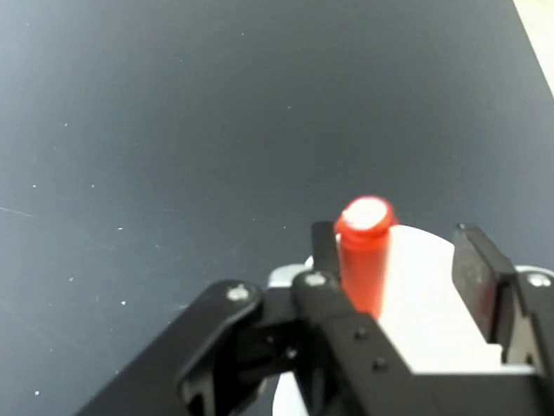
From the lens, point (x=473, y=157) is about 39.0 cm away.
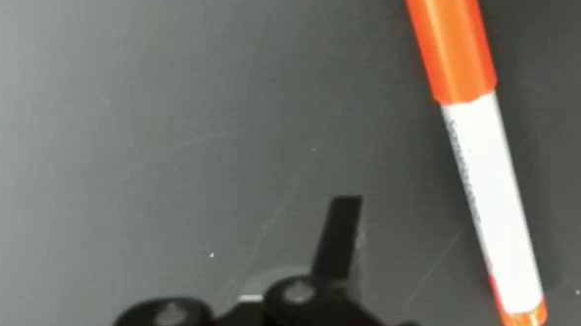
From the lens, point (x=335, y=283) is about 12.4 cm away.
